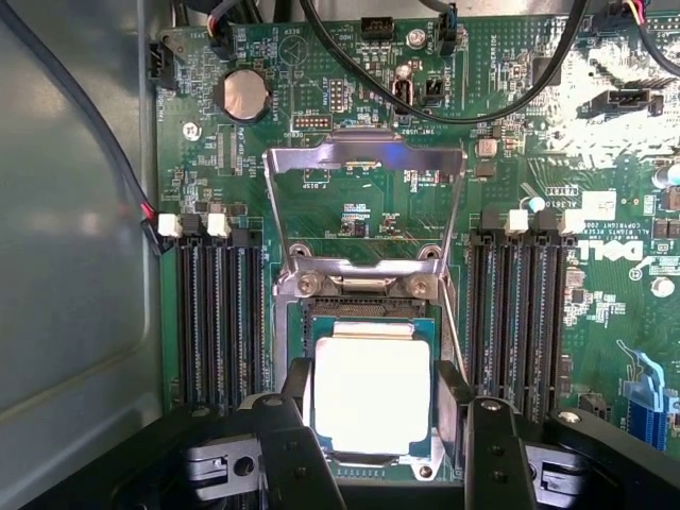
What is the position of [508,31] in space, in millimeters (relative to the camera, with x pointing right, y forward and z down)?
(68, 167, -92)

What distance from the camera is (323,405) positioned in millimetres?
142

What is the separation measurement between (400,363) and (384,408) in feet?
0.052

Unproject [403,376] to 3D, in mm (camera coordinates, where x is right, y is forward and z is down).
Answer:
(21, 140, 39)

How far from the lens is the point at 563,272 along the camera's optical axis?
0.169 meters

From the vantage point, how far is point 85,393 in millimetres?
144

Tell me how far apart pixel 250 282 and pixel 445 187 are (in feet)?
0.301

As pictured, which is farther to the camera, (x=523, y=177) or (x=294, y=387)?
(x=523, y=177)

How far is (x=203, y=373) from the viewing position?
7.33 inches

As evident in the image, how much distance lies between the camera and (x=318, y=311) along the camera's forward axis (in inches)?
6.99

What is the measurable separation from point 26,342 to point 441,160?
0.132m

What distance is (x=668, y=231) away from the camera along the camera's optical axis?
16.7 cm

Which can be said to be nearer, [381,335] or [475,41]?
[381,335]

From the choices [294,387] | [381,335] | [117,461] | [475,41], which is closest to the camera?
[117,461]

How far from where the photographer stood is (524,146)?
17.0cm

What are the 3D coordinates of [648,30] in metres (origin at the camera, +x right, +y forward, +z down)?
(0.121, 0.163, -0.090)

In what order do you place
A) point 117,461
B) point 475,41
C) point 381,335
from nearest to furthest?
point 117,461 < point 381,335 < point 475,41

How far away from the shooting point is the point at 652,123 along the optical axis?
164 millimetres

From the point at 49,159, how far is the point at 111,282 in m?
0.050

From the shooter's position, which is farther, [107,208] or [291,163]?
[107,208]

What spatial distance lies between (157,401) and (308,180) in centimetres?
12.3

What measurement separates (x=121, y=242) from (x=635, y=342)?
0.699 ft

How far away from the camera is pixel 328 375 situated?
0.143 metres
